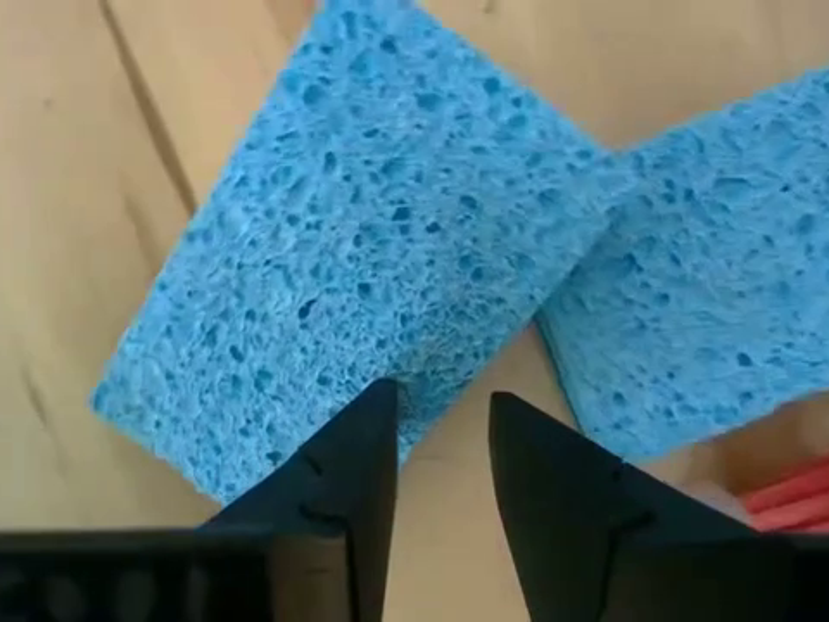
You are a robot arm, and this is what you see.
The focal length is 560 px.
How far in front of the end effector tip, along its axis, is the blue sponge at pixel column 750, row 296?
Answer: 0.8cm
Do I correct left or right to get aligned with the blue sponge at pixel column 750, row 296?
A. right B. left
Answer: A. right
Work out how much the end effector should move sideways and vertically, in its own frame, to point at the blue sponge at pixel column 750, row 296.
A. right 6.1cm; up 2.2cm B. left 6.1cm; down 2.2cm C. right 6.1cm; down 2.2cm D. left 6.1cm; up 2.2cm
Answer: A. right 6.1cm; up 2.2cm
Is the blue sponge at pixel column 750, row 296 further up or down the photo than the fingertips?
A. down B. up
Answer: B. up
